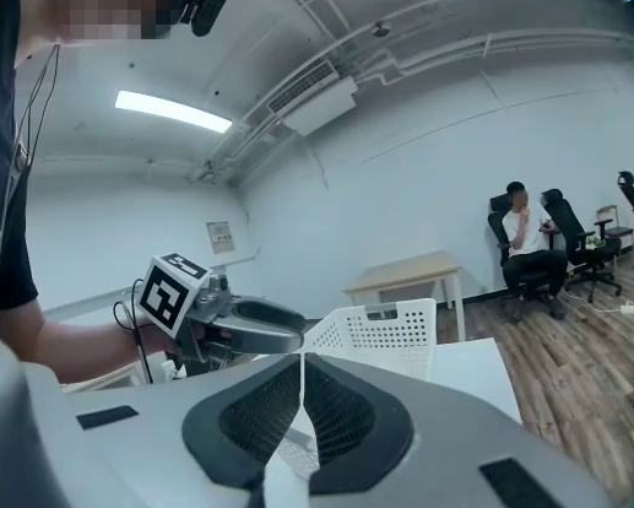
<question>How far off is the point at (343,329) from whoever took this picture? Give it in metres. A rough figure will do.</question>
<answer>0.48</answer>
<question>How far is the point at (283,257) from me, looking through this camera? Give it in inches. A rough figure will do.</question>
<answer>127</answer>
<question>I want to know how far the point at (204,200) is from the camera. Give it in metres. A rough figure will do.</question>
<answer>2.81</answer>
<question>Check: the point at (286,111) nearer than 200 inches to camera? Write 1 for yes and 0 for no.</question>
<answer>1</answer>
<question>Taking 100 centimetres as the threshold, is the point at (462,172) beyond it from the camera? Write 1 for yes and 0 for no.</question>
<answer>1</answer>
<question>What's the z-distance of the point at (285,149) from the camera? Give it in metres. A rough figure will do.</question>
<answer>2.88</answer>
